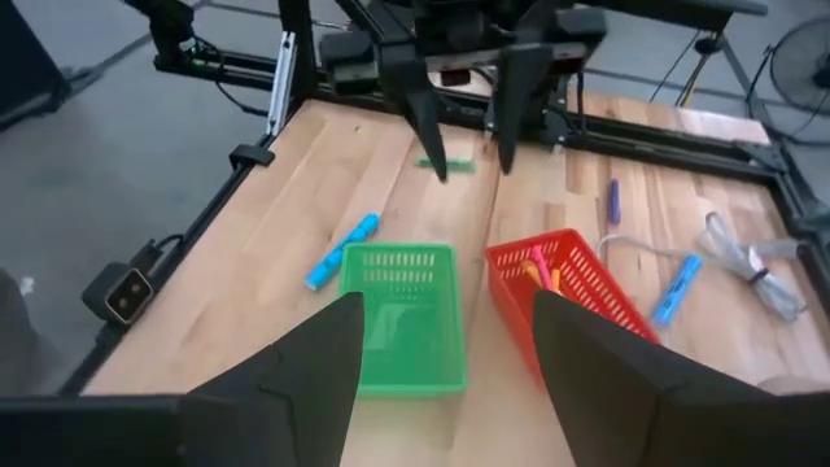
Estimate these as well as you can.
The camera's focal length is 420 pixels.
Query: Check the distance from my fingertips to the red basket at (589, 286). Measure in millimeters. A rough figure will do. Digits only.
Result: 381
Query: gripper to the pink plastic marker at (537, 257): go left or go right?
Result: right
Query: How far does the TCP still need to travel forward to reach the level of the pink plastic marker at (537, 257) (millimeters)? A rough figure will do. Digits only.
Result: 317
